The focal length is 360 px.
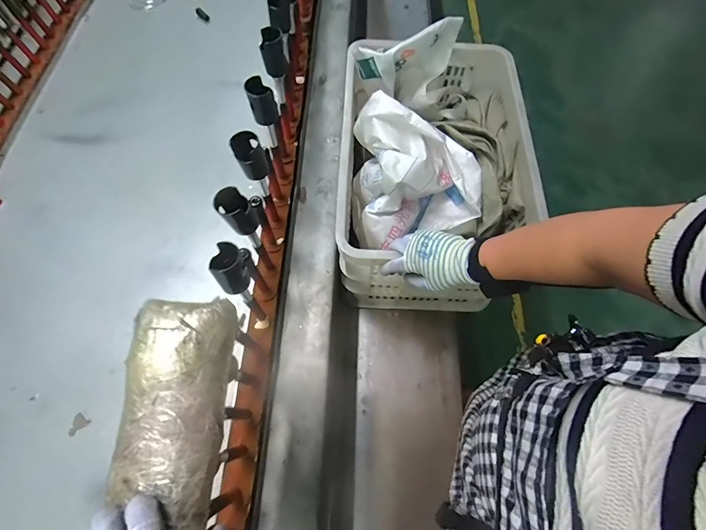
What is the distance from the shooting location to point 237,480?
53.6 cm

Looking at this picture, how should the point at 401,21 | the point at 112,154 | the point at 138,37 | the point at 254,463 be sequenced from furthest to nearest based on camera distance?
1. the point at 401,21
2. the point at 138,37
3. the point at 112,154
4. the point at 254,463

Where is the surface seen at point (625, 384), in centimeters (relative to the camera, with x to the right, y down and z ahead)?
(17.4, 7.7, 22.9)

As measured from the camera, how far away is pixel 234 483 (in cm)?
53.4

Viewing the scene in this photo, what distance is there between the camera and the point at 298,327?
0.659 metres

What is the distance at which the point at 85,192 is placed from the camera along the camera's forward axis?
760 mm

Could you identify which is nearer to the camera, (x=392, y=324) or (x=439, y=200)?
(x=439, y=200)

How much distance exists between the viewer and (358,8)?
1.545 meters

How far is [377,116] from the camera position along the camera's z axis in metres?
0.629

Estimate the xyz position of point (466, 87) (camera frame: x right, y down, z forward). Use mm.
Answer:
(304, -476, 957)

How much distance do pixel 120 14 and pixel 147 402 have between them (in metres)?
1.367

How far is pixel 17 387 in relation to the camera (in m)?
0.625

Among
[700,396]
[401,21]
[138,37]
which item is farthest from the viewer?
[401,21]

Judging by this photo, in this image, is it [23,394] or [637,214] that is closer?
[637,214]

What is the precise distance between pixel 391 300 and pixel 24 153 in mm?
926

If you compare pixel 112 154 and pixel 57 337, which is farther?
pixel 112 154

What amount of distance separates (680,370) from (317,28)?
122.3 centimetres

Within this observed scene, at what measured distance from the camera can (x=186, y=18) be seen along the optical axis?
112.2 cm

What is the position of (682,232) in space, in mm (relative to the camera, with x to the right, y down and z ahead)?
(234, -23, 254)

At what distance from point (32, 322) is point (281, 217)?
49.4cm

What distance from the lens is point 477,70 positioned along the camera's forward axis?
90.1 centimetres

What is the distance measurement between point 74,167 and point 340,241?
65.0 centimetres

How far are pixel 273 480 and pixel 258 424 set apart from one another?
0.087 meters
